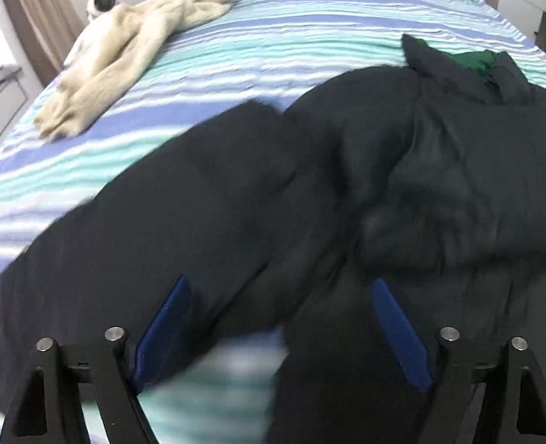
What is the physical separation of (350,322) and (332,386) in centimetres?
3.6

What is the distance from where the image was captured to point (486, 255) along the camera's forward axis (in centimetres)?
13.1

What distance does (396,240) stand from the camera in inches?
5.86

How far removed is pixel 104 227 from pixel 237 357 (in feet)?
0.394

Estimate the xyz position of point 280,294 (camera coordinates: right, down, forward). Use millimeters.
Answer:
(4, 40, 146)

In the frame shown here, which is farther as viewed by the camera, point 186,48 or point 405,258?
point 186,48

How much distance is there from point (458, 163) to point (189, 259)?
201mm

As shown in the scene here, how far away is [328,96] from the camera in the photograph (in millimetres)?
228

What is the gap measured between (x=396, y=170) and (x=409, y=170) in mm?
10

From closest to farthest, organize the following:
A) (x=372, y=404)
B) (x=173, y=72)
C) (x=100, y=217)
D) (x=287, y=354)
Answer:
(x=372, y=404) < (x=287, y=354) < (x=100, y=217) < (x=173, y=72)

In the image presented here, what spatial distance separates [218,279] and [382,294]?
0.085 m

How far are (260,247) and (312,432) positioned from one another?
0.107 metres

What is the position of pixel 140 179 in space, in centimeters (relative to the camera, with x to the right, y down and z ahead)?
(-9.3, -2.9, 17.3)

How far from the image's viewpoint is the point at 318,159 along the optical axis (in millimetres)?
182

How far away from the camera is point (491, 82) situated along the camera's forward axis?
220mm

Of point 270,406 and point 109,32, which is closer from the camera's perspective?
point 270,406

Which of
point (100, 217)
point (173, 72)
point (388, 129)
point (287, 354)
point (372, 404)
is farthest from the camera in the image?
point (173, 72)

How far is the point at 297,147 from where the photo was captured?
0.187 m

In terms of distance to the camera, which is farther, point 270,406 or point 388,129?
point 388,129

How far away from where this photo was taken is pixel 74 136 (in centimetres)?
27.3

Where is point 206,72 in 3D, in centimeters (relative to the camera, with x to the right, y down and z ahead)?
(-9.1, -19.9, 31.5)

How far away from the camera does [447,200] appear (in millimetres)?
151

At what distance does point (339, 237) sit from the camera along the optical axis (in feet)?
0.510
